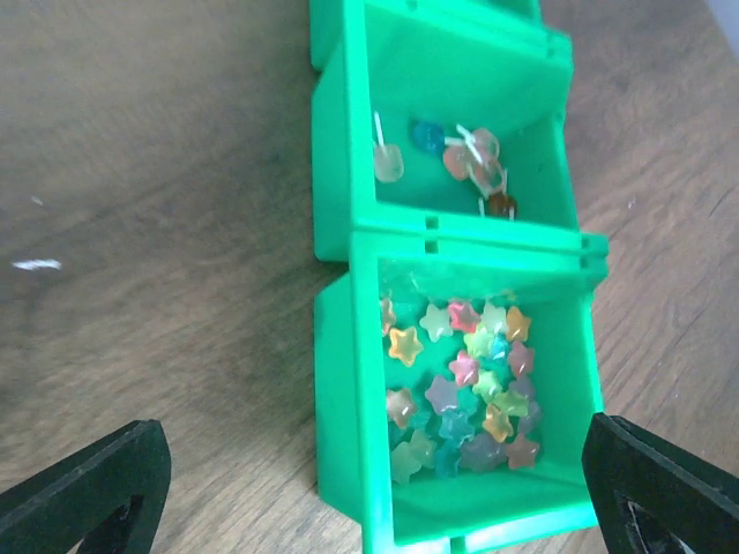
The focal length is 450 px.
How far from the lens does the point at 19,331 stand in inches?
7.25

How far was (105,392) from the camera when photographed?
192mm

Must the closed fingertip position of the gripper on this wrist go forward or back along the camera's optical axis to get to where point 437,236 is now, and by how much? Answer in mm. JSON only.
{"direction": "forward", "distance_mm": 91}

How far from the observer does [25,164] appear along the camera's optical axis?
0.199 metres

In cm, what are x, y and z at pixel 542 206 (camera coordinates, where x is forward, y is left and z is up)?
(29.3, -10.9, 4.9)

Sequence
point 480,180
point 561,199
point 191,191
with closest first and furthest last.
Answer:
1. point 191,191
2. point 561,199
3. point 480,180

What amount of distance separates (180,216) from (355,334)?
11.8cm

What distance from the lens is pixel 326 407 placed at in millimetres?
210

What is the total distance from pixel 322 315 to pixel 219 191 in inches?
3.34

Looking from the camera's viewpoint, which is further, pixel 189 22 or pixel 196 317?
pixel 189 22

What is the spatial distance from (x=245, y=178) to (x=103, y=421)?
0.134 m

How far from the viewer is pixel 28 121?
0.204 m

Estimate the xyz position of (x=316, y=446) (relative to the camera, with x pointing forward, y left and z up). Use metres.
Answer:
(0.221, 0.028, -0.081)

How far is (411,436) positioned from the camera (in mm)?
243

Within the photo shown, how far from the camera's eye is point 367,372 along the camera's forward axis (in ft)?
0.525

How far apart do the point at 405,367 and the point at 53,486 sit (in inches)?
7.81

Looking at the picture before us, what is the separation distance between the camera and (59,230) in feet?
0.653

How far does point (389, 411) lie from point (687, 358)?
0.926ft

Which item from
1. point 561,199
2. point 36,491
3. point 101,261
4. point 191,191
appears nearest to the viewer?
point 36,491

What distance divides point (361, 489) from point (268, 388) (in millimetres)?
87

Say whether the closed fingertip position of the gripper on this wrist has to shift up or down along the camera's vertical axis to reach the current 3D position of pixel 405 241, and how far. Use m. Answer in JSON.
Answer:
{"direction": "up", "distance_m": 0.050}

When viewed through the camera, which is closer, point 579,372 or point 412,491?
point 412,491

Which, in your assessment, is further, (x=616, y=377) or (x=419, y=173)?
(x=616, y=377)

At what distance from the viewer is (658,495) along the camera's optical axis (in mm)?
71

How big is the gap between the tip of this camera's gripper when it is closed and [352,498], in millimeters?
95

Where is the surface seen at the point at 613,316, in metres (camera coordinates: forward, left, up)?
(0.342, -0.182, -0.027)

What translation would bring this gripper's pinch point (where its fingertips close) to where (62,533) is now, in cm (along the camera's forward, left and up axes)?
(-3.0, 4.6, -0.2)
